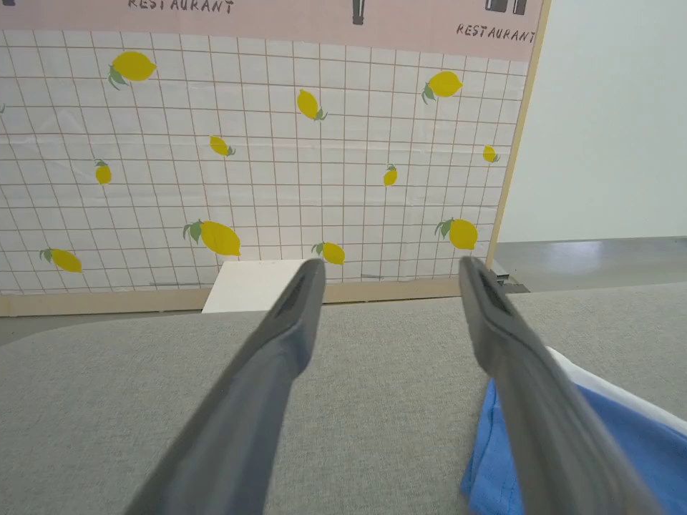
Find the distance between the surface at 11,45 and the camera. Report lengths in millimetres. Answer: 605 mm.
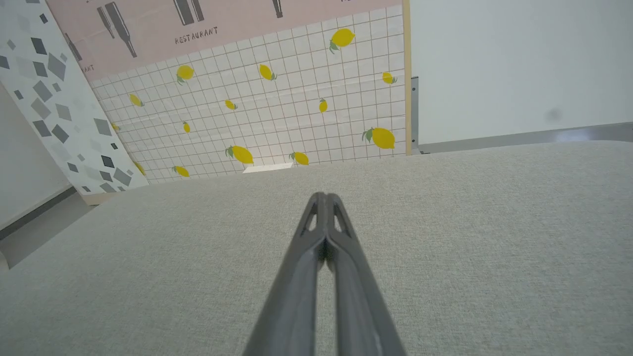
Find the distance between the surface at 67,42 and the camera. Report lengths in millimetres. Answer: 900 mm.
